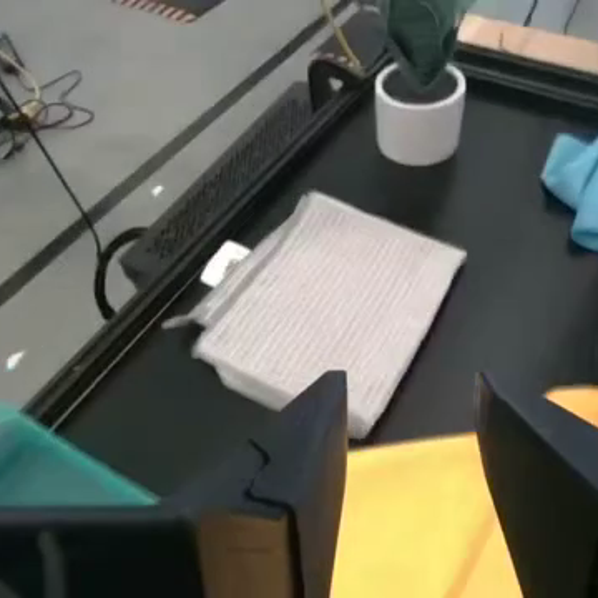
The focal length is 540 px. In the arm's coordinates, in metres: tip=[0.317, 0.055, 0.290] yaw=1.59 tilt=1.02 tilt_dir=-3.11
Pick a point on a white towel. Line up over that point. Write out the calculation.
White towel: pixel (324, 304)
Where the gripper would land: below the picture
Gap right in the picture: about -0.051 m
Gap up in the picture: about 0.245 m
Picture right, in the arm's axes = (cos(yaw), sin(yaw)) = (cos(1.59), sin(1.59)) = (-0.019, 1.000)
Picture up, in the arm's axes = (-sin(yaw), cos(yaw)) = (-1.000, -0.019)
Move = gap right * picture right + gap up * picture up = -0.051 * (-0.019, 1.000) + 0.245 * (-1.000, -0.019) = (-0.244, -0.056) m
Target = tip + move = (0.317, 0.055) + (-0.244, -0.056) = (0.073, -0.001) m
Distance to move = sqrt((-0.244)^2 + (-0.056)^2) = 0.250 m
Already lined up (within 0.02 m)? 0.250 >= 0.02, so no
